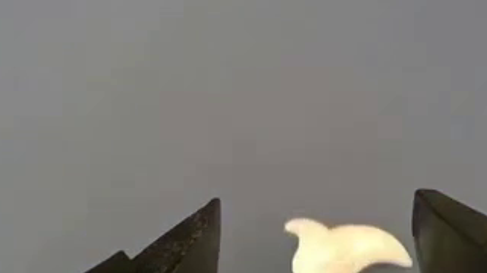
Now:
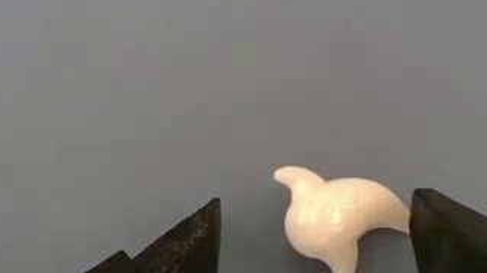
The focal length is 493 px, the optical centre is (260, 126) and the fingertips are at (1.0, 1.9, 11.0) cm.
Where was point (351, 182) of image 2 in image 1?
[352, 227]
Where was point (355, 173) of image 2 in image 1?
[354, 217]
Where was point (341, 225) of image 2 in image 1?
[341, 261]
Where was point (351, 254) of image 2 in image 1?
out of view
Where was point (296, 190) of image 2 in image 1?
[304, 237]
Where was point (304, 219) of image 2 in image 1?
[308, 258]
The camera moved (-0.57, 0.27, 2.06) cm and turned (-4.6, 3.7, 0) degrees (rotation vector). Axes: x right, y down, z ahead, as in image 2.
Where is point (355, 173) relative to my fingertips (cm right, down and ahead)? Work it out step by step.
Same point in image 1: (354, 217)
Lens distortion: small
Without the rotation = (354, 217) rotated by (4.6, -3.7, 0) degrees = (320, 176)
Parallax in x = 320 - 355 = -35 px
Pixels from centre = 320 - 260 = 60 px
Depth = (focal length * move right - pixels from centre * move ahead) / parallax = (493 * (-0.57) - 60 * 2.06) / (-35) = (-281.01 - 123.6) / (-35) = -404.61 / (-35) = 11.6 cm
Right of the camera = (x - centre x) * depth / focal length = (355 - 260) * 11.6 / 493 = 2.2 cm
Down from the camera = (y - centre y) * depth / focal length = (173 - 126) * 11.6 / 493 = 1.1 cm
Offset = (right, down, depth) - fingertips = (2.2, 1.1, 11.6) - (1.0, 1.9, 11.0) = (1.2, -0.8, 0.6) cm
If I closed now, would that point be between the fingertips? maybe
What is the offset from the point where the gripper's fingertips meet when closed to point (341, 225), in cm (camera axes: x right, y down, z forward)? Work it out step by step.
Same point in image 1: (341, 261)
Lens distortion: small
Without the rotation = (341, 261) rotated by (4.6, -3.7, 0) degrees = (307, 218)
Parallax in x = 307 - 341 = -34 px
Pixels from centre = 307 - 260 = 47 px
Depth = (focal length * move right - pixels from centre * move ahead) / parallax = (493 * (-0.57) - 47 * 2.06) / (-34) = (-281.01 - 96.82) / (-34) = -377.83 / (-34) = 11.1 cm
Right of the camera = (x - centre x) * depth / focal length = (341 - 260) * 11.1 / 493 = 1.8 cm
Down from the camera = (y - centre y) * depth / focal length = (225 - 126) * 11.1 / 493 = 2.2 cm
Offset = (right, down, depth) - fingertips = (1.8, 2.2, 11.1) - (1.0, 1.9, 11.0) = (0.8, 0.3, 0.1) cm
If I closed now, would that point be between the fingertips? yes
